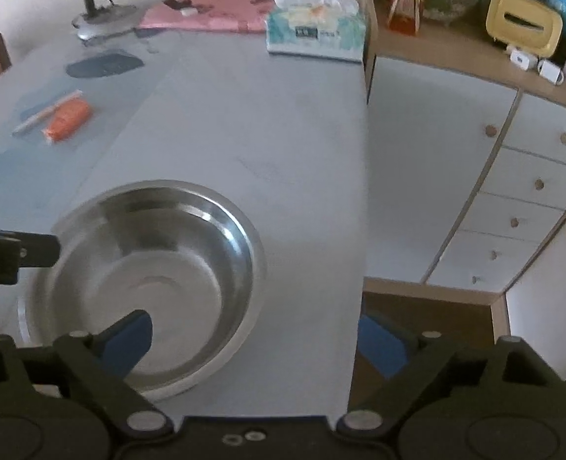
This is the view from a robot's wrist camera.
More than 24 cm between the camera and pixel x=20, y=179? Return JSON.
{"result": true}
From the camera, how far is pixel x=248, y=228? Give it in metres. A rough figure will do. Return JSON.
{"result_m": 0.27}
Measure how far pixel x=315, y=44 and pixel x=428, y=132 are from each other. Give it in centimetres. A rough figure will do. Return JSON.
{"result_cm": 28}
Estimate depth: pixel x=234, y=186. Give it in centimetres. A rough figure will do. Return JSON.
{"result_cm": 38}
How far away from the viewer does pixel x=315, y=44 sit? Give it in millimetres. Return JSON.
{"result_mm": 544}
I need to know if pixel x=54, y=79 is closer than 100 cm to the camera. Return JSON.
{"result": true}
